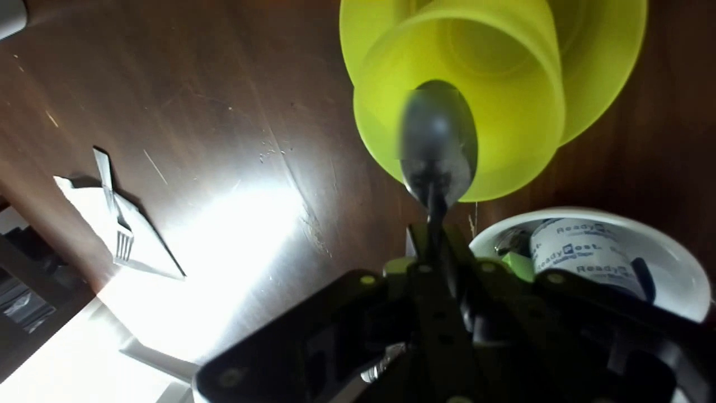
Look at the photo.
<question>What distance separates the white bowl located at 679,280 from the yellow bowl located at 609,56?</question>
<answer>Around 14.4 cm</answer>
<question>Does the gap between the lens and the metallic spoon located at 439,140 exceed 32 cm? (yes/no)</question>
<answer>No</answer>
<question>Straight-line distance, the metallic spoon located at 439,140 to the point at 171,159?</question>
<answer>Around 34.4 cm</answer>
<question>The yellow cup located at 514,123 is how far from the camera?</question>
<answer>Around 19.3 cm</answer>
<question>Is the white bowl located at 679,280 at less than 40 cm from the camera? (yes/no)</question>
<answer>Yes</answer>
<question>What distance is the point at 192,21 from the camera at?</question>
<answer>Around 28.3 cm</answer>
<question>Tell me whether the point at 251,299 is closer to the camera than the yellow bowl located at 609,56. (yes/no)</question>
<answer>No</answer>
